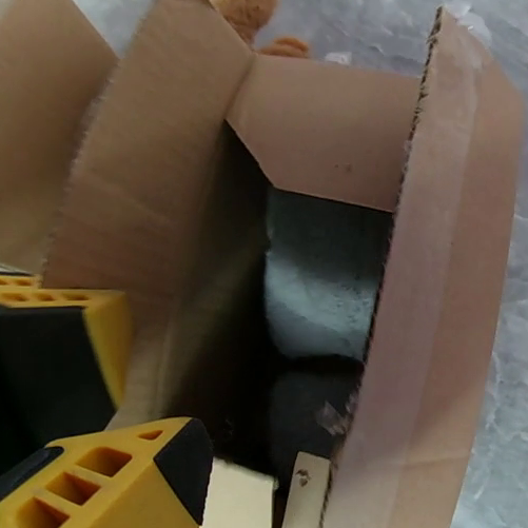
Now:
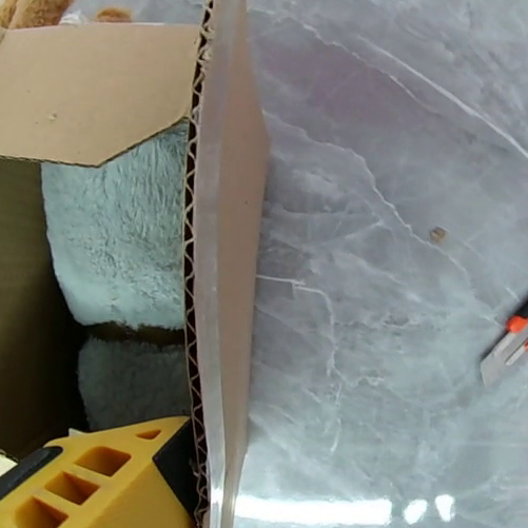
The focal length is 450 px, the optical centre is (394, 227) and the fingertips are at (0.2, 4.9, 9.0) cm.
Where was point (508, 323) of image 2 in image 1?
out of view
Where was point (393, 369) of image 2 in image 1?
out of view
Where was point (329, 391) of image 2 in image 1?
[484, 443]
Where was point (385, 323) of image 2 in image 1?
out of view
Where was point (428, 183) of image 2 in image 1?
out of view
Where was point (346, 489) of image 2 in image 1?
out of view
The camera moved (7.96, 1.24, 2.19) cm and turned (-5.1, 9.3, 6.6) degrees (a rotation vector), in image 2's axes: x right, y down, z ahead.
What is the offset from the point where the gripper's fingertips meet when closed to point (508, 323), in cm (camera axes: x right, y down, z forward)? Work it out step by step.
Same point in image 1: out of view, so can't triangulate
Depth ≈ 31.9 cm
Right of the camera ≈ 8.4 cm
Down from the camera ≈ 7.1 cm
From the fingertips = (right, down, depth) − fingertips = (8.4, 7.1, 31.9) − (0.2, 4.9, 9.0) = (8.2, 2.2, 22.9) cm
Between the fingers? no
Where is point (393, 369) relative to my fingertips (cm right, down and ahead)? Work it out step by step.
Same point in image 1: out of view, so can't triangulate
Depth ≈ 30.9 cm
Right of the camera ≈ -0.1 cm
Down from the camera ≈ 10.1 cm
From the fingertips = (right, down, depth) − fingertips = (-0.1, 10.1, 30.9) − (0.2, 4.9, 9.0) = (-0.3, 5.2, 21.9) cm
Between the fingers? no
